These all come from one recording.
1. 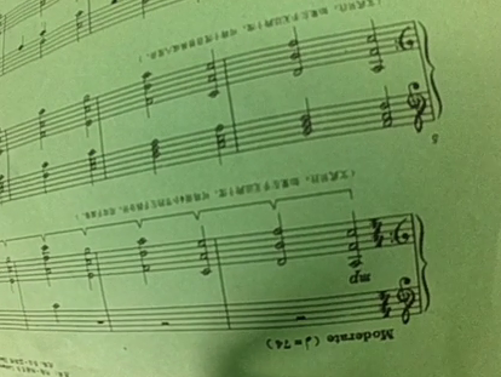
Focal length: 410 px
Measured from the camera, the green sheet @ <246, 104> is 0.096 meters away.
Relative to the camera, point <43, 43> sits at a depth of 0.113 meters.
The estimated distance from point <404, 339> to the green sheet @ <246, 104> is 0.066 meters.
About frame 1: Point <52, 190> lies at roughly 0.112 meters from the camera.
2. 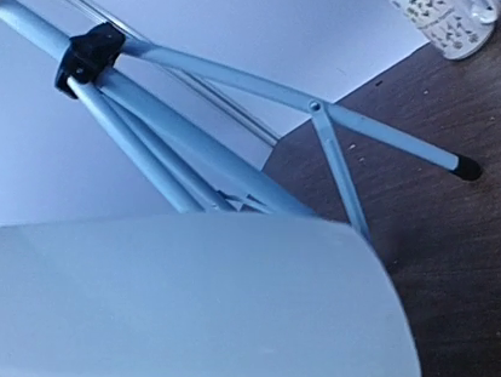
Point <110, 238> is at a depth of 0.122 meters.
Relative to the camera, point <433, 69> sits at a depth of 0.502 meters.
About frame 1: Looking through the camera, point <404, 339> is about 0.086 meters away.
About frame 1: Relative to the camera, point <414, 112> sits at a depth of 0.085 meters.
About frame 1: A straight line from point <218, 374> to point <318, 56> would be 0.083 meters long.
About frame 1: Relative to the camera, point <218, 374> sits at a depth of 0.099 meters.
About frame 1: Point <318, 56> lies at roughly 0.090 meters from the camera.
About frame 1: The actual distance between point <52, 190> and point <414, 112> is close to 0.100 meters.
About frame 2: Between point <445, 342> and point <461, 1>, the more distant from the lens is point <461, 1>.
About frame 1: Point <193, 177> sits 0.100 meters from the camera.
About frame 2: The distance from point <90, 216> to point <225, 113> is 0.402 meters.
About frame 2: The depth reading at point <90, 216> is 0.788 meters.
